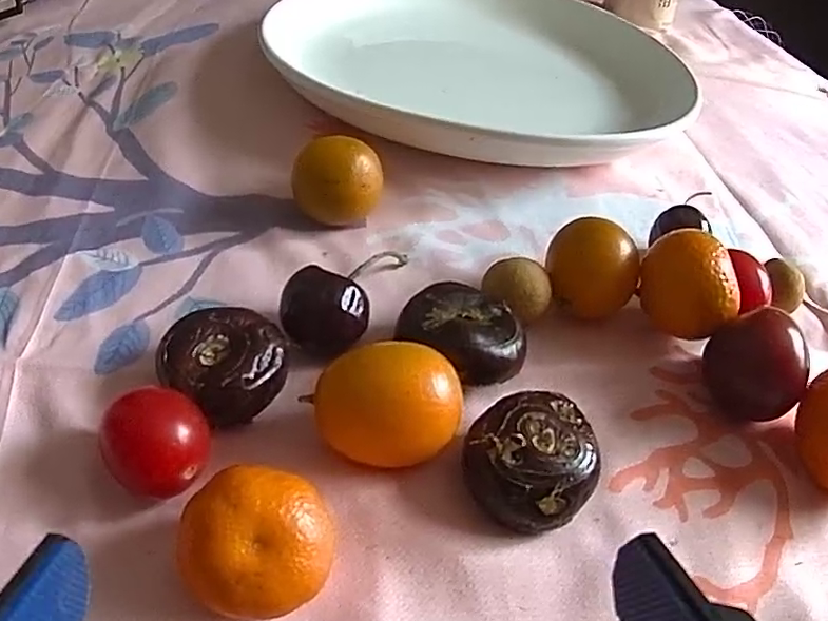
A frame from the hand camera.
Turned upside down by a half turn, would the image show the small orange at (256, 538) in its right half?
yes
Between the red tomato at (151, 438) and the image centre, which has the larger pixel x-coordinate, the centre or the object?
the centre
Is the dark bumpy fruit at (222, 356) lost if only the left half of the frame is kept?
no
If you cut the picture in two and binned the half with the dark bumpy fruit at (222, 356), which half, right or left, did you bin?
left
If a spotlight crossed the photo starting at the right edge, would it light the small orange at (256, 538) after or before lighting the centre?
after
